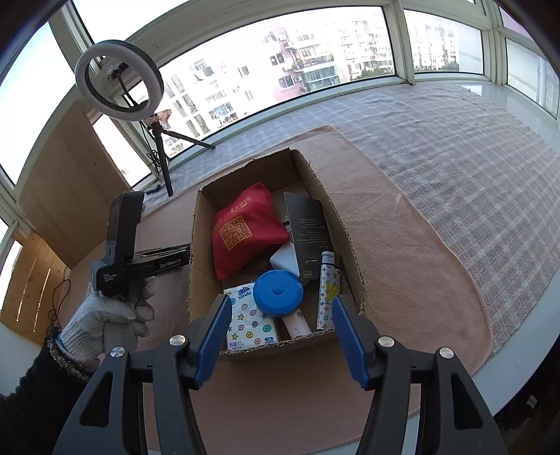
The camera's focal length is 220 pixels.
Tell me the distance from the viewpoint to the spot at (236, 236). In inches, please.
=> 10.0in
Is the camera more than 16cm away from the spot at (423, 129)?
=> yes
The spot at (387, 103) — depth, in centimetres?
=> 44.3cm
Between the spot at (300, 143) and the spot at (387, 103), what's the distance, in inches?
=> 11.8in
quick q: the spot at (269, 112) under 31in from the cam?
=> yes
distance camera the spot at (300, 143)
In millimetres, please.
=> 425mm
